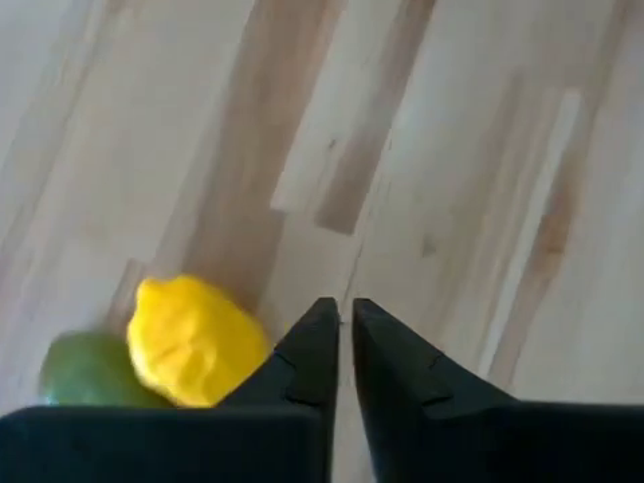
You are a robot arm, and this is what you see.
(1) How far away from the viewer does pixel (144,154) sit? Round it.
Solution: 21 cm
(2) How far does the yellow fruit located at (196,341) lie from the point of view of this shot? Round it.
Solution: 16 cm
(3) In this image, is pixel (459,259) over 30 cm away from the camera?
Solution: No
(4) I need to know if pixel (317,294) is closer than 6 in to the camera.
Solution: No
